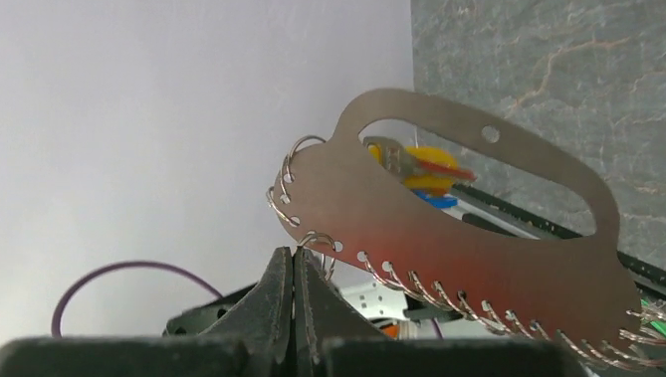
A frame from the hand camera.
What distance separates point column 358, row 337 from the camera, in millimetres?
approximately 75 millimetres

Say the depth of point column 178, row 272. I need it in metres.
approximately 0.725 metres

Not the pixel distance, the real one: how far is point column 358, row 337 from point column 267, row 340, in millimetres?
approximately 16 millimetres

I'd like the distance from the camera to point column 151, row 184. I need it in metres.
approximately 0.672 metres

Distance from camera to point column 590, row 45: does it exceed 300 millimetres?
yep

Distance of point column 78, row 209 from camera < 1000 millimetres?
yep

